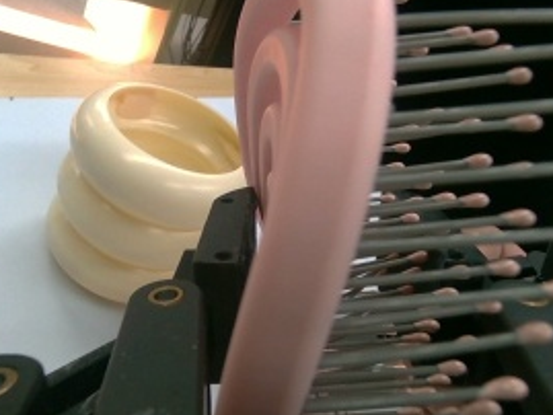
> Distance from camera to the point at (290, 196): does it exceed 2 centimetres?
Yes
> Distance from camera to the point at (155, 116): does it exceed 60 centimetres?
No
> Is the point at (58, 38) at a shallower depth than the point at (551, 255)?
No
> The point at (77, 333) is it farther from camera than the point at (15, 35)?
No
